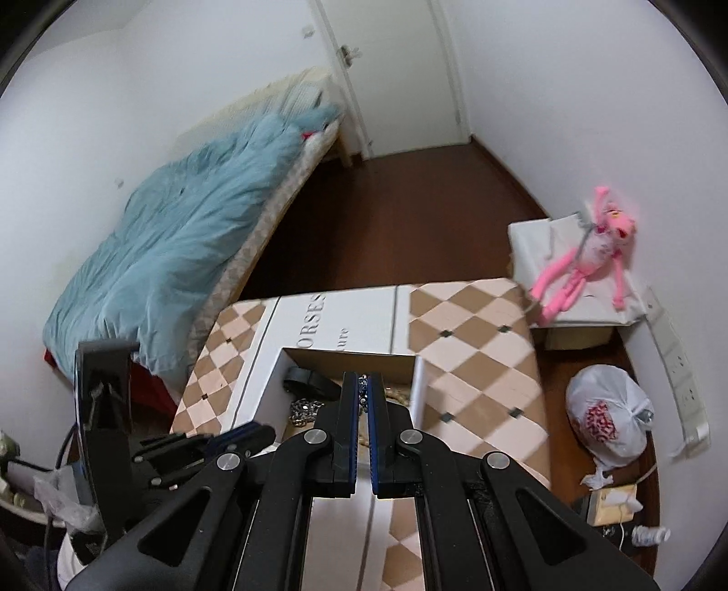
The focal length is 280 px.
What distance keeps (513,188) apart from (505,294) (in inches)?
53.28

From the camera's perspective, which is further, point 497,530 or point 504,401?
point 504,401

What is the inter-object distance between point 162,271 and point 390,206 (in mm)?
1292

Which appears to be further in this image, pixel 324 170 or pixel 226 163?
pixel 324 170

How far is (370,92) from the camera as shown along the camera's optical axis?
1.697 metres

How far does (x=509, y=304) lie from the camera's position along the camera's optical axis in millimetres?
372

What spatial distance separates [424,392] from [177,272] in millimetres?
541

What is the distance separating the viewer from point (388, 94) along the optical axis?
169.9 centimetres

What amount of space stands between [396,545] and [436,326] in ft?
0.953

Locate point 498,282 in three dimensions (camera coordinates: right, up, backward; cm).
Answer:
(21.6, 4.4, -40.5)

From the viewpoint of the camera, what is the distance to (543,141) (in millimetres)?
826

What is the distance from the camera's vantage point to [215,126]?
5.846ft

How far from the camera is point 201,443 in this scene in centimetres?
17.0

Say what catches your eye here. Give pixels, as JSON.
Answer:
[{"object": "white plastic bag", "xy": [610, 418]}, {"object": "silver chain", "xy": [363, 398]}, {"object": "box", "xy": [255, 400]}]

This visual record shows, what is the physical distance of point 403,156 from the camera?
2026 millimetres

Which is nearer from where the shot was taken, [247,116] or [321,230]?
[321,230]

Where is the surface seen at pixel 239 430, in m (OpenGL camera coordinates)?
(-0.097, -0.097, -0.194)

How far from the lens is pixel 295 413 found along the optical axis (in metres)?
0.348
